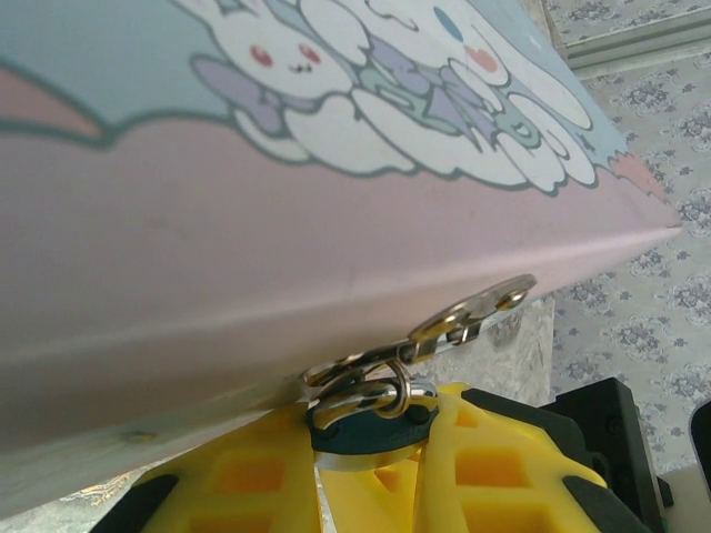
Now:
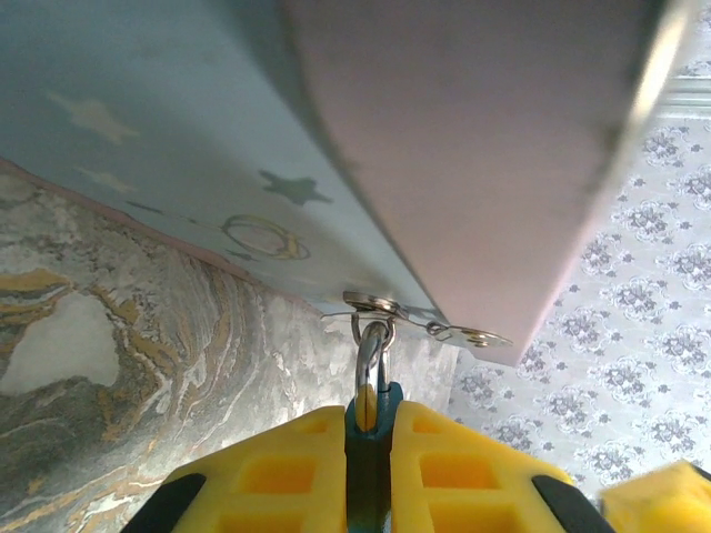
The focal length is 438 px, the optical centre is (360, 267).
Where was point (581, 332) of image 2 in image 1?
[699, 303]
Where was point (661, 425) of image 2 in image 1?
out of view
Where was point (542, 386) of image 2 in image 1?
[659, 367]
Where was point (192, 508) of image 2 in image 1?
on the gripper
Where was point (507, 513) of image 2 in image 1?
on the gripper
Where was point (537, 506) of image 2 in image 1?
on the gripper
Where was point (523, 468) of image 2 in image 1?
on the gripper
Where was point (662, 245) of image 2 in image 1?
out of view
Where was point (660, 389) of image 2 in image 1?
out of view
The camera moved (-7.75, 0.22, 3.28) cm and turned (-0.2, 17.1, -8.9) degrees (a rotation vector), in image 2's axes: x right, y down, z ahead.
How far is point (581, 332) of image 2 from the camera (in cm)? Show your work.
Same point in image 1: (699, 303)
Lens distortion: small
With the camera's turn undone = (699, 303) rotated by (0.2, -17.1, 8.9) degrees = (518, 331)
Parallax in x = 518 - 581 = -63 px
Pixels from centre = 518 - 360 = 158 px
Depth = (focal length · move right - pixels from centre · move ahead) / parallax = (438 · (-7.75) - 158 · 3.28) / (-63) = (-3394.5 - 518.24) / (-63) = -3912.74 / (-63) = 62.1 cm
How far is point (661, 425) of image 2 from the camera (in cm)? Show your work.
Same point in image 1: out of view, so can't triangulate
Depth ≈ 58.1 cm
